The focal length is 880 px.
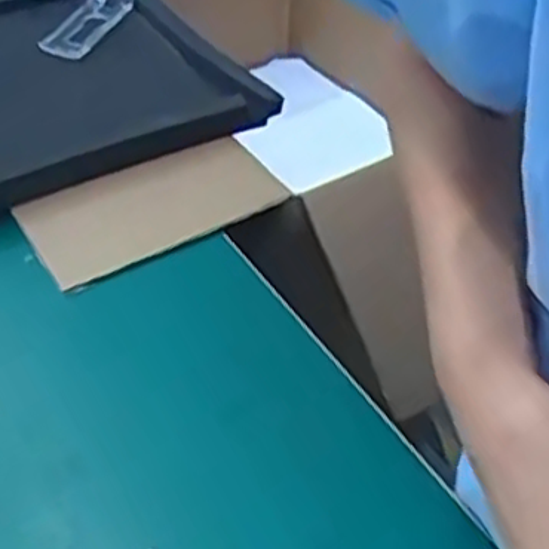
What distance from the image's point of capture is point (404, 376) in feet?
2.247

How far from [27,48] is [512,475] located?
1.995 ft

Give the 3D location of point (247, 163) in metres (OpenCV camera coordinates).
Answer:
(-0.022, -0.085, 0.674)

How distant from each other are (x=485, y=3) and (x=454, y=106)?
11.5 cm

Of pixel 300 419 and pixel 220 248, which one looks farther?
pixel 220 248

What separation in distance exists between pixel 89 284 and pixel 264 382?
144 millimetres

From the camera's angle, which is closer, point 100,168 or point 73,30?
point 100,168

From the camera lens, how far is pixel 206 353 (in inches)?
22.51

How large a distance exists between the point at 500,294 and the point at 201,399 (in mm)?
244

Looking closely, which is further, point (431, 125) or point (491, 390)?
point (431, 125)

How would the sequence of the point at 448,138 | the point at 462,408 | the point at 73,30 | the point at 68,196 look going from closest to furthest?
the point at 462,408
the point at 448,138
the point at 68,196
the point at 73,30

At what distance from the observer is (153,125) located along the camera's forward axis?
0.675 metres

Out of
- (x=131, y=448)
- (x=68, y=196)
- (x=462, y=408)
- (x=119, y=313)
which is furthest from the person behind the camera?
(x=68, y=196)

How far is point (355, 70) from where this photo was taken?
118.5 centimetres

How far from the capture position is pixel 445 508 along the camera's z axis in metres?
0.480

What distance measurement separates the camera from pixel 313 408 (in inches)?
20.83

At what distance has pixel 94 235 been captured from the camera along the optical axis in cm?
63.0

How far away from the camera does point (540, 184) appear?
28.4cm

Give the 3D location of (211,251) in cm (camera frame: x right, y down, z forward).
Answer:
(-4.6, -1.7, 63.0)

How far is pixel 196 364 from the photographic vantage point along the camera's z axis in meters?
0.565

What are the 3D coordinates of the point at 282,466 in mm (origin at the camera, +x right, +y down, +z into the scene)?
(4, 108, 499)

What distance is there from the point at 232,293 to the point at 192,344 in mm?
51

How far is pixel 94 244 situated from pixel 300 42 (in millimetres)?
645
